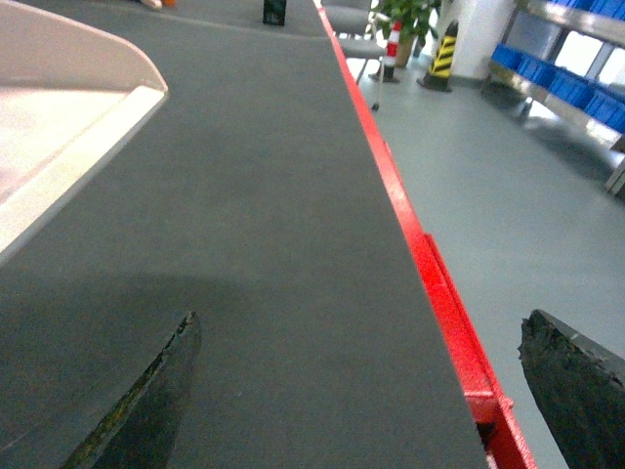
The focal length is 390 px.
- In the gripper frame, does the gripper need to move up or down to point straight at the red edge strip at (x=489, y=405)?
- down
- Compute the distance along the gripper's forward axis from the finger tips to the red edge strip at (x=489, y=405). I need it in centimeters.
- 14.2 cm
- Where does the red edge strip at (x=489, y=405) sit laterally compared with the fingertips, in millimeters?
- right: 133 mm
